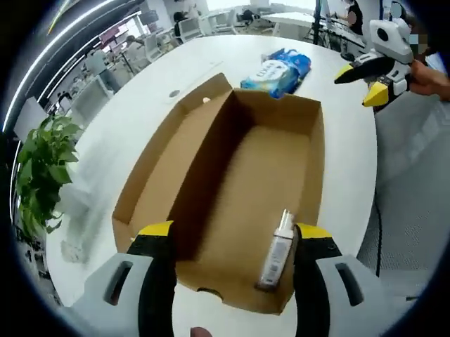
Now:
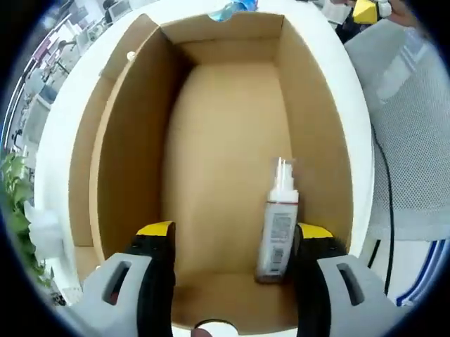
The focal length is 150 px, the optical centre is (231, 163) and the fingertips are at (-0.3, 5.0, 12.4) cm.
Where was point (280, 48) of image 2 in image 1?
[313, 128]
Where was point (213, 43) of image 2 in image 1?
[268, 111]
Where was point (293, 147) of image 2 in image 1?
[300, 203]
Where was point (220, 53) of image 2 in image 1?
[272, 119]
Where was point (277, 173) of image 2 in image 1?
[281, 218]
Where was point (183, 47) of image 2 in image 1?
[248, 109]
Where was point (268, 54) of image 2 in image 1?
[306, 129]
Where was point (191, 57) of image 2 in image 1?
[252, 117]
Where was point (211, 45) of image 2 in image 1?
[267, 113]
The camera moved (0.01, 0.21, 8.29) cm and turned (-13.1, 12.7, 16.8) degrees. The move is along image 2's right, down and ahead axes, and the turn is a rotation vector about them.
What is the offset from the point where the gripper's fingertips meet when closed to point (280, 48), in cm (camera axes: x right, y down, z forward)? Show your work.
Same point in image 1: (313, 128)
Lens distortion: too large to triangulate
Depth by eye ≈ 14.6 cm
Right of the camera ≈ 6.4 cm
Down from the camera ≈ -15.1 cm
From the fingertips = (right, down, depth) − fingertips = (6.4, -15.1, 14.6) − (-0.3, 5.0, 12.4) = (6.7, -20.1, 2.2) cm
Between the fingers? no
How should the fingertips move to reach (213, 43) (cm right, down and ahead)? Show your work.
Same point in image 1: (268, 111)
Lens distortion: too large to triangulate
Depth by eye ≈ 14.9 cm
Right of the camera ≈ -2.4 cm
Down from the camera ≈ -15.8 cm
From the fingertips = (right, down, depth) − fingertips = (-2.4, -15.8, 14.9) − (-0.3, 5.0, 12.4) = (-2.1, -20.8, 2.5) cm
Between the fingers? no
